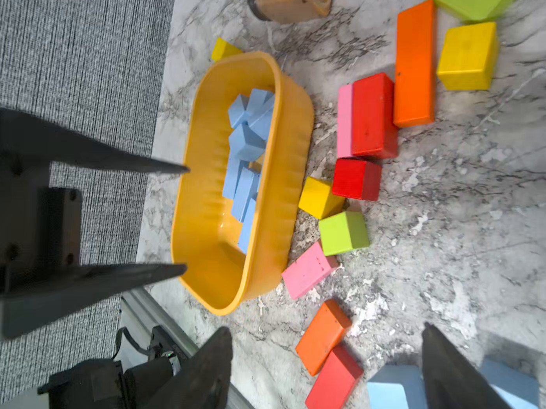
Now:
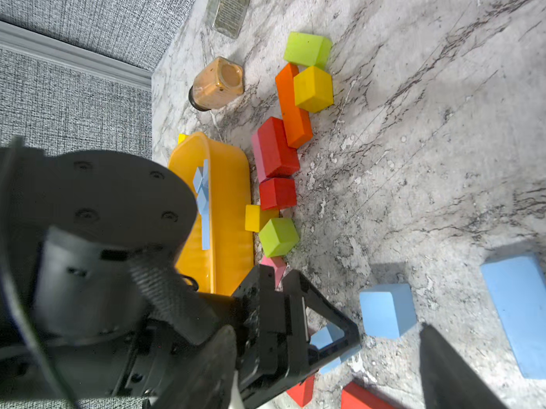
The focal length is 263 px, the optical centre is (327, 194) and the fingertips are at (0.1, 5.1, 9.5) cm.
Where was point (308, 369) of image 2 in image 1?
out of view
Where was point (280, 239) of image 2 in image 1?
[352, 242]
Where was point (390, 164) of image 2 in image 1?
out of view
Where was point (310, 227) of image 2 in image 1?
[391, 238]
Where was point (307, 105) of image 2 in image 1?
[454, 79]
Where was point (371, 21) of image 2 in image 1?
out of view
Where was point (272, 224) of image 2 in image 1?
[346, 219]
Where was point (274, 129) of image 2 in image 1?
[382, 94]
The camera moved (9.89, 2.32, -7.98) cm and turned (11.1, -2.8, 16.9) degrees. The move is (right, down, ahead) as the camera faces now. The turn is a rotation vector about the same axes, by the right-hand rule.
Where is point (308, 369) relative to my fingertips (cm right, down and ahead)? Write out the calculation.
In image 1: out of view, so can't triangulate
Depth ≈ 16.7 cm
Right of the camera ≈ -1.2 cm
Down from the camera ≈ 10.4 cm
From the fingertips = (right, down, depth) − fingertips = (-1.2, 10.4, 16.7) − (0.1, 5.1, 9.5) = (-1.3, 5.3, 7.2) cm
Between the fingers? no
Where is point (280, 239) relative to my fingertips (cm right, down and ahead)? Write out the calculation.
In image 1: (352, 242)
Lens distortion: small
Corrected for the turn = (352, 242) rotated by (-11.1, 2.8, -16.9) degrees = (388, 285)
Parallax in x = 388 − 280 = 108 px
Pixels from centre = 388 − 327 = 61 px
Depth = (focal length × move right − pixels from centre × move ahead) / parallax = (263 × 9.89 − 61 × (-7.98)) / 108 = (2601.07 − (-486.78)) / 108 = 3087.85 / 108 = 28.6 cm
Right of the camera ≈ -5.1 cm
Down from the camera ≈ 4.6 cm
From the fingertips = (right, down, depth) − fingertips = (-5.1, 4.6, 28.6) − (0.1, 5.1, 9.5) = (-5.2, -0.5, 19.1) cm
Between the fingers? no
